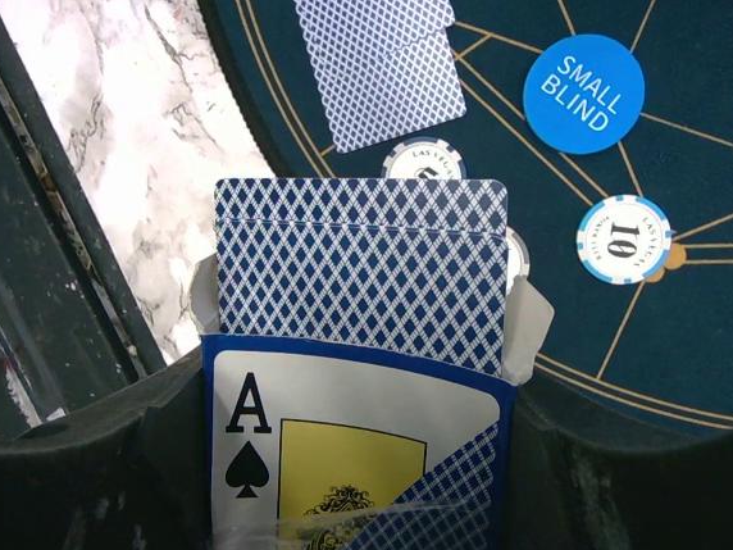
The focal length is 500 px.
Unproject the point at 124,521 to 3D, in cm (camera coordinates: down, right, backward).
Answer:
(3.7, -3.6, -7.5)

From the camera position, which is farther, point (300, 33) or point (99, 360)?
point (99, 360)

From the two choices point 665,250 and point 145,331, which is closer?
point 665,250

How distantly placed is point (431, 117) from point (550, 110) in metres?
0.052

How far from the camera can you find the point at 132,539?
0.077m

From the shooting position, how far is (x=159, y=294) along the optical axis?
27.3cm

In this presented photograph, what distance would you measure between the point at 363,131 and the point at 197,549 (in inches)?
7.21

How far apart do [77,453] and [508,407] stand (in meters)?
0.070

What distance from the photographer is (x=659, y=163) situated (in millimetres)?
215

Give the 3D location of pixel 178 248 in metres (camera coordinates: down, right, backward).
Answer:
(-0.014, -0.099, -0.267)

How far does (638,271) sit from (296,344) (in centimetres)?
18.1

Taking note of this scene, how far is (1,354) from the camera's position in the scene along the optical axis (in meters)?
0.292

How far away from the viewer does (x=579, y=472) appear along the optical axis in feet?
0.204

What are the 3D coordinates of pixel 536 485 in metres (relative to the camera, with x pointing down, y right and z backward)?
(0.034, 0.027, -0.079)

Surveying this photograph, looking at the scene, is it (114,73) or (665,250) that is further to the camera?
(114,73)

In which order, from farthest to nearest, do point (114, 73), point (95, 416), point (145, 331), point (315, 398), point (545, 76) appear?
point (145, 331), point (114, 73), point (545, 76), point (315, 398), point (95, 416)

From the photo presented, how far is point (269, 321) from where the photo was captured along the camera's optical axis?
0.106 metres

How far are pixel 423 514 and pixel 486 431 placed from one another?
0.022 m

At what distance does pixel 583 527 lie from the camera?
0.207 ft

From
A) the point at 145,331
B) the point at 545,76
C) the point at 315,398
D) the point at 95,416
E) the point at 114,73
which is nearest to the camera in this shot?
the point at 95,416

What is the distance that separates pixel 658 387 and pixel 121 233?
281mm

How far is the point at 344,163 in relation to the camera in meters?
0.239

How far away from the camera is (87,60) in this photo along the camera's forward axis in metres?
0.260
